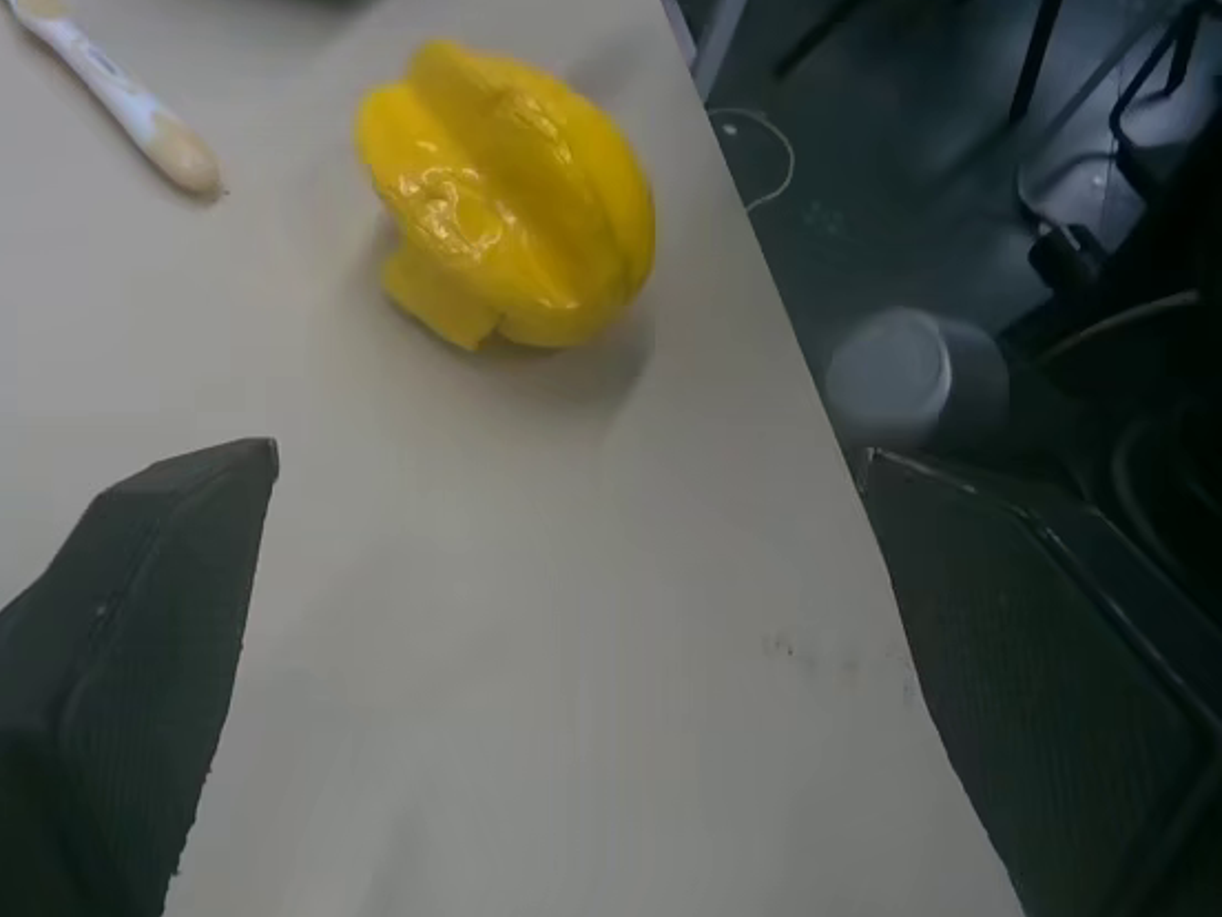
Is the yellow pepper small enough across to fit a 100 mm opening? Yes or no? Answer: Yes
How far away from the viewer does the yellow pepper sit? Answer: About 244 mm
